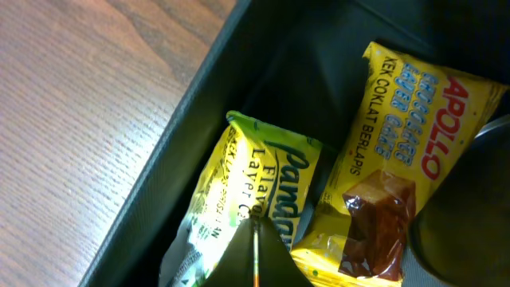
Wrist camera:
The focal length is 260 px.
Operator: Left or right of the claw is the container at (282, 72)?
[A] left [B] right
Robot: [B]
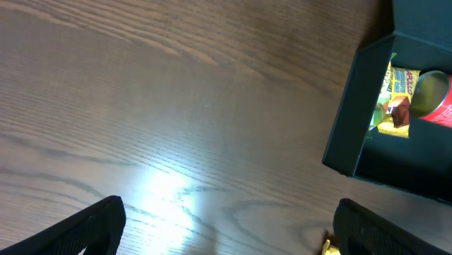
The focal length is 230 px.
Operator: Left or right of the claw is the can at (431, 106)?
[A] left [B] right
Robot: [B]
